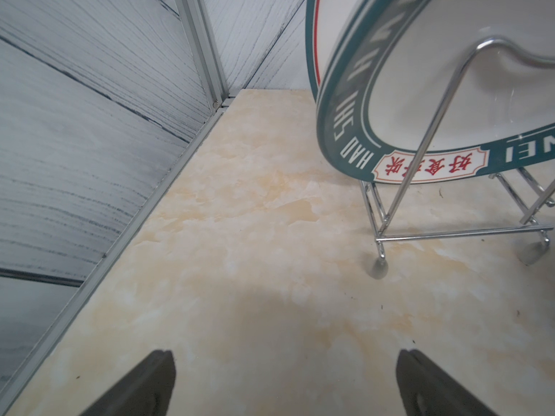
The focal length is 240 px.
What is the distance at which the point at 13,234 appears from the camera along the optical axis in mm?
196

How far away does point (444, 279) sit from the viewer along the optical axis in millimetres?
175

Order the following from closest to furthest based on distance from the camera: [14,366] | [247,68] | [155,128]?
[14,366] → [155,128] → [247,68]

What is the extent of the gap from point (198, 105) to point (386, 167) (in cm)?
32.6

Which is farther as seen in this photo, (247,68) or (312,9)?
(247,68)

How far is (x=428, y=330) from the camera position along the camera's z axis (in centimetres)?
15.5

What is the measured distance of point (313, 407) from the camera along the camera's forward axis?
0.448 ft

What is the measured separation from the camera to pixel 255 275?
0.632ft

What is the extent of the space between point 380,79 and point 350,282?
132 millimetres

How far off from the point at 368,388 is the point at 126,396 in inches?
5.20

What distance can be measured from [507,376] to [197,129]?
0.416 metres

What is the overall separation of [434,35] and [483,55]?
2.7 centimetres

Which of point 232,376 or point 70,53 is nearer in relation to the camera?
point 232,376

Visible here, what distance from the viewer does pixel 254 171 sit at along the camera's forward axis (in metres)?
0.269

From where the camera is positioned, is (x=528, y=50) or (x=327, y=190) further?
(x=327, y=190)

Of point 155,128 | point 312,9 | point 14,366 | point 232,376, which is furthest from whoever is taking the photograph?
point 155,128

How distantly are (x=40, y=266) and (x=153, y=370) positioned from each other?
0.223m

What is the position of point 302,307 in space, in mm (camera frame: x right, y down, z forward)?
(18, 68, 173)

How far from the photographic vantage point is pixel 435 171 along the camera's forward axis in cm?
17.3

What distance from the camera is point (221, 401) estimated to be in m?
0.143

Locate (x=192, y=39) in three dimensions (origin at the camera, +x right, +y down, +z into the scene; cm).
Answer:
(-12.0, -22.3, 35.3)

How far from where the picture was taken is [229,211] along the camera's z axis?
0.783 ft

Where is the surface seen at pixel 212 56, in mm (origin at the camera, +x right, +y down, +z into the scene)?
(-98, -213, 375)
